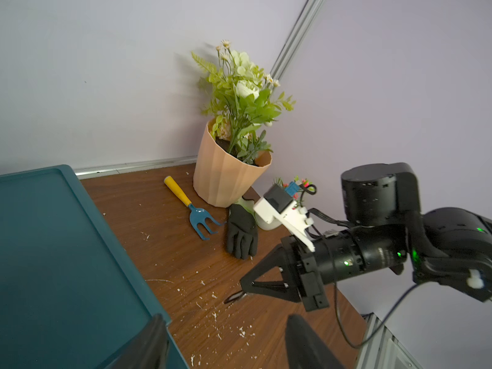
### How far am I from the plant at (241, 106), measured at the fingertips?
Something like 42.2 centimetres.

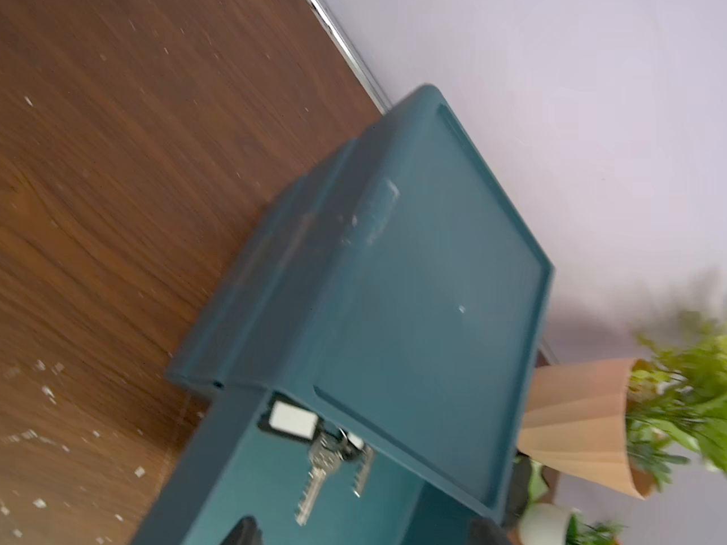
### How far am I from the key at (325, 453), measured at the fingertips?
Something like 16.3 centimetres.

